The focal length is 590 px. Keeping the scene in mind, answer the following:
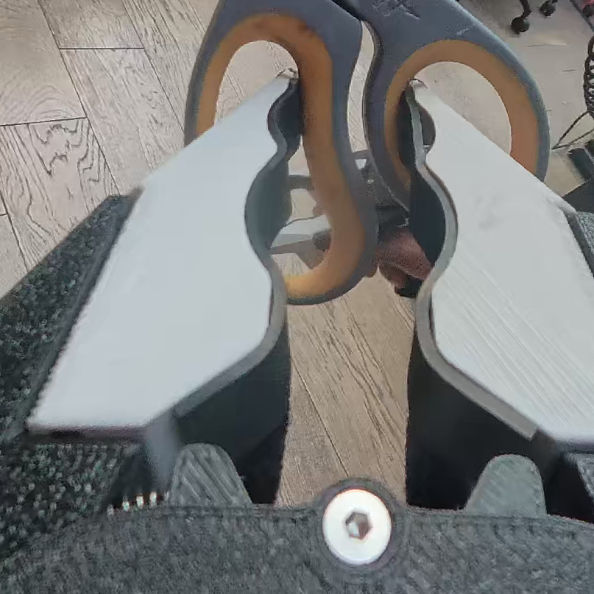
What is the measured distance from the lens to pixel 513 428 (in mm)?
68

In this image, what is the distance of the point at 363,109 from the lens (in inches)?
4.90

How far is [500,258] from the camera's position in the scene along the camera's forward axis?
0.275 feet

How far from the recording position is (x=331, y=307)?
44.63 inches

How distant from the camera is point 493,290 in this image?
8.0 cm

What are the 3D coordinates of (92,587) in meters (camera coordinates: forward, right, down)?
(0.057, -0.016, 0.022)

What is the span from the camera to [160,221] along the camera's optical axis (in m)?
0.093

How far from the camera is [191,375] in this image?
74 mm

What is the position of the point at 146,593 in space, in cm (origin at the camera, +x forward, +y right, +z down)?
(5.6, -1.1, 2.2)

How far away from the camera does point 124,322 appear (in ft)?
0.264

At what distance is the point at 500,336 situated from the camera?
0.075m
